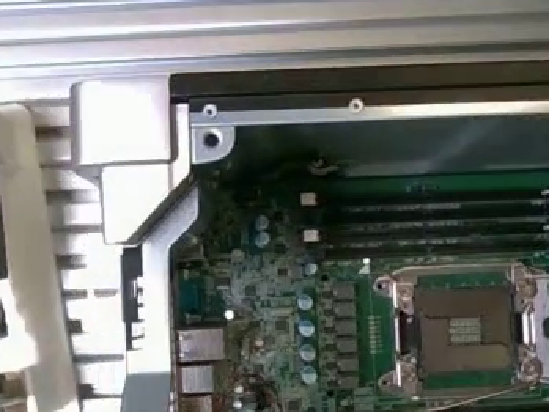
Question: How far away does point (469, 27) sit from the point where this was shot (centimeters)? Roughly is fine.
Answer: About 39 centimeters.

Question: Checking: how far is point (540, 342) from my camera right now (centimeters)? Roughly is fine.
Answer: About 35 centimeters.

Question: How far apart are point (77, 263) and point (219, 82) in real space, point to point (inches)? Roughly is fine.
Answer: About 8 inches.

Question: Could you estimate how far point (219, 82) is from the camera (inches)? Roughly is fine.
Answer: About 9 inches.

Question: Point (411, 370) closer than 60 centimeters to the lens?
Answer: Yes.

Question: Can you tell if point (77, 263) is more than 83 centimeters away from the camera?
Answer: No.

